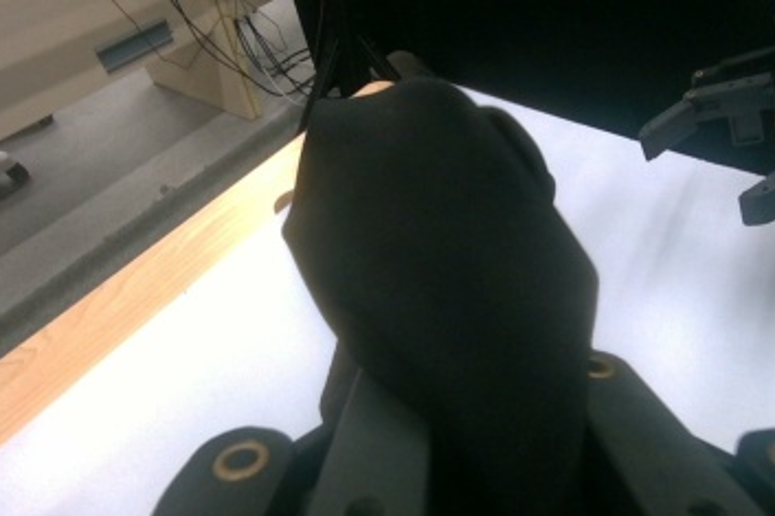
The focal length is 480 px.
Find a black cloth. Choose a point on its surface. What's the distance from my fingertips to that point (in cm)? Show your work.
Where the fingertips would meet: at (460, 295), depth ≈ 11.4 cm
Black cloth: at (446, 268), depth ≈ 6.9 cm
Ahead = object depth - fingertip depth = 6.9 - 11.4 = -4.5 cm
Right of the fingertips ≈ -0.6 cm
Down from the fingertips ≈ -0.7 cm
Distance = √(ahead² + right² + down²) = √((-4.5)² + (-0.6)² + (-0.7)²) = 4.6 cm
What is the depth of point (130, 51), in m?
1.250
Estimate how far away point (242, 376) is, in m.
0.353
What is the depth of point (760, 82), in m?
0.301
